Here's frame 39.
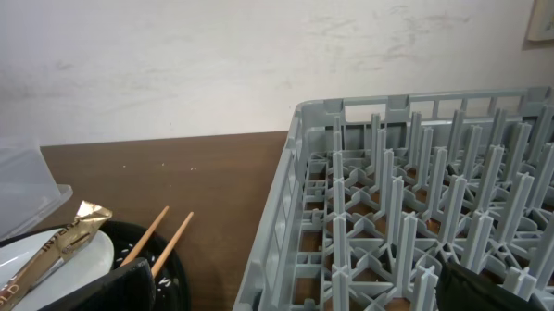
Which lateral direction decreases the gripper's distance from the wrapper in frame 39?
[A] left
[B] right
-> [A]
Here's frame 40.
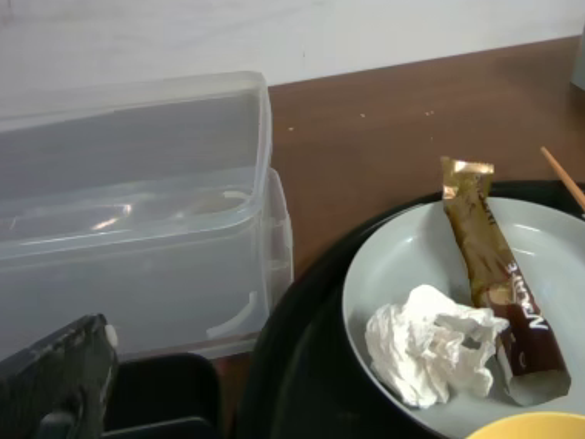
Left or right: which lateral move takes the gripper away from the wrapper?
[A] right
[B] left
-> [B]
